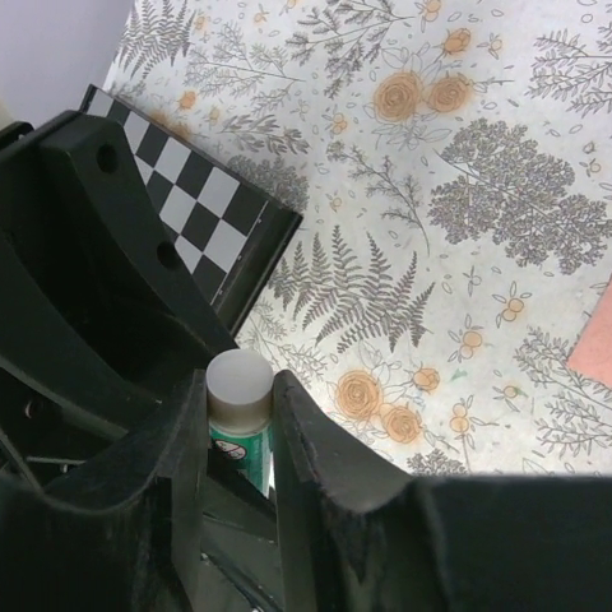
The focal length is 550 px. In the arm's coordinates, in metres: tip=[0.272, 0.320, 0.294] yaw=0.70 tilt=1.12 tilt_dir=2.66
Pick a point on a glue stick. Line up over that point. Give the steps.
Glue stick: at (240, 370)
Spot straight below the gripper: (505, 373)
Error right in the image ≈ 0.006 m, after correcting for the viewing angle (in raw pixels, the point is left of the landing spot)
Error up in the image ≈ 0.003 m
Image right, in the arm's axes = (cos(yaw), sin(yaw)) = (cos(0.70), sin(0.70)) = (0.765, 0.644)
Image up, in the arm's axes = (-sin(yaw), cos(yaw)) = (-0.644, 0.765)
Move = error right × image right + error up × image up = 0.006 × (0.765, 0.644) + 0.003 × (-0.644, 0.765) = (0.003, 0.006) m
Target = tip + move = (0.272, 0.320) + (0.003, 0.006) = (0.275, 0.326) m
Distance to move = √(0.003² + 0.006²) = 0.007 m
Lined up to begin with (within 0.02 m)? 0.007 < 0.02, so yes
